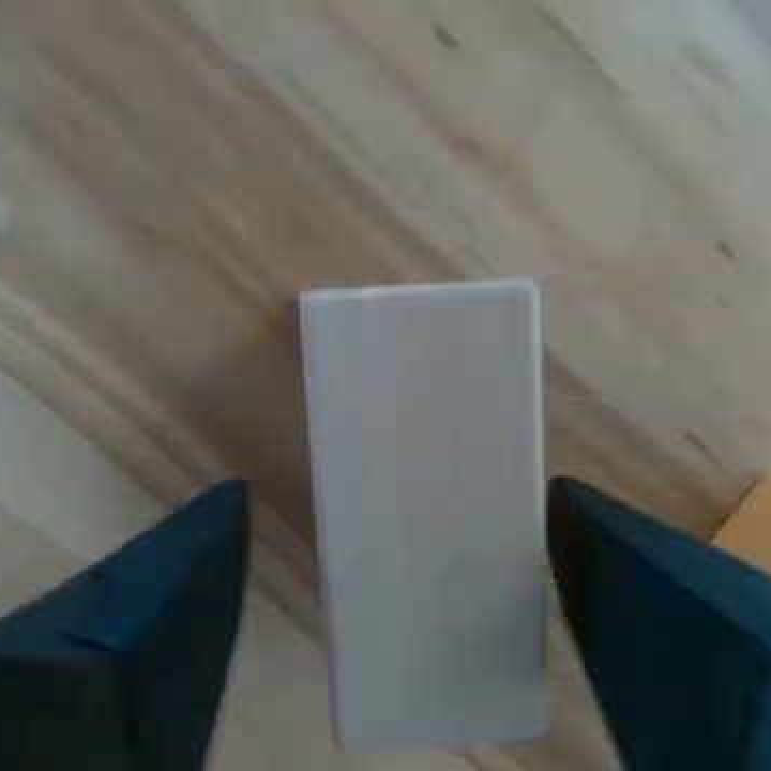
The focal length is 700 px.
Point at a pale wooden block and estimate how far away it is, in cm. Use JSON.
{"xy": [418, 429], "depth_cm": 8.7}
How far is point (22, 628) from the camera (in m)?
0.062
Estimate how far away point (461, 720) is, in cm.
9.4
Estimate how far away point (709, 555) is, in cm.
7.8
